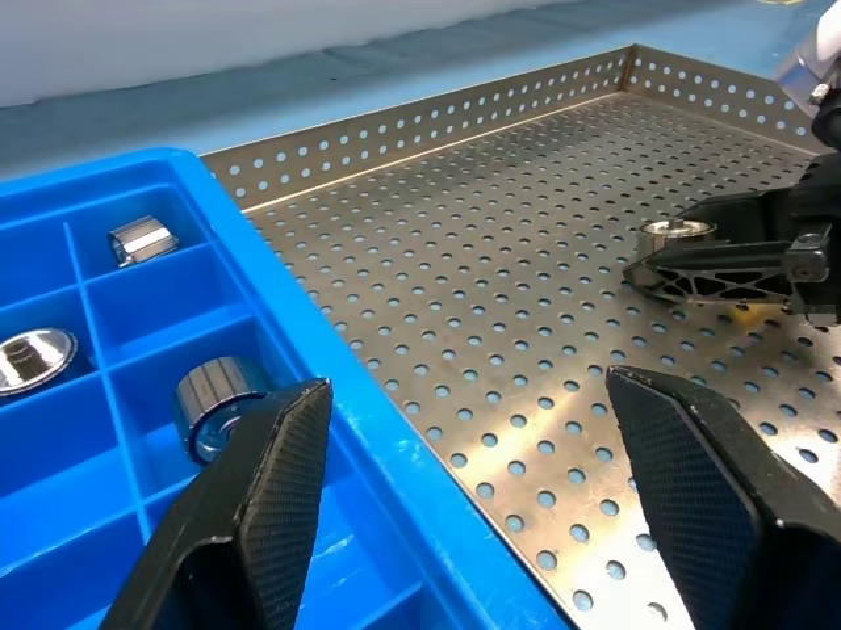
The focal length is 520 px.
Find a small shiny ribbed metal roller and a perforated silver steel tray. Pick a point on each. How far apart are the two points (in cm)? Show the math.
Small shiny ribbed metal roller: pixel (217, 393), depth ≈ 17.5 cm
Perforated silver steel tray: pixel (456, 226), depth ≈ 32.2 cm
Gap in the image plane ≈ 12.2 cm
Depth gap = 32.2 − 17.5 = 14.7 cm
Distance = √(gap in the image plane² + depth gap²) = √(12.2² + 14.7²) = 19.1 cm
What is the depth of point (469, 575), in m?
0.112
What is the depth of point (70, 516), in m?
0.177
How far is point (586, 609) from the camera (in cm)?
16.2
